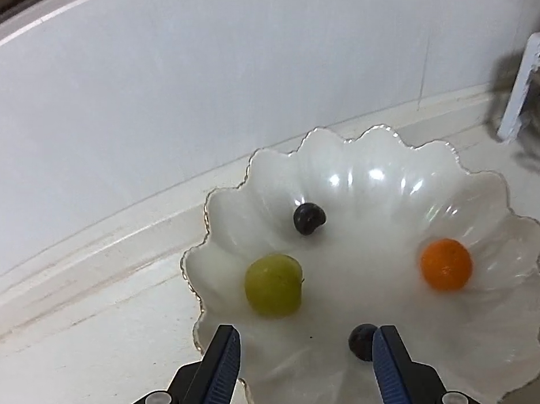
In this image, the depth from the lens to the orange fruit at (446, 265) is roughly 10.7 in.
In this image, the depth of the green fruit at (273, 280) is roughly 10.1 in.
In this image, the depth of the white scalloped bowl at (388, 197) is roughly 13.3 in.
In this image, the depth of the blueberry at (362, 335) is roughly 9.8 in.
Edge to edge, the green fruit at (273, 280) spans 1.7 in.
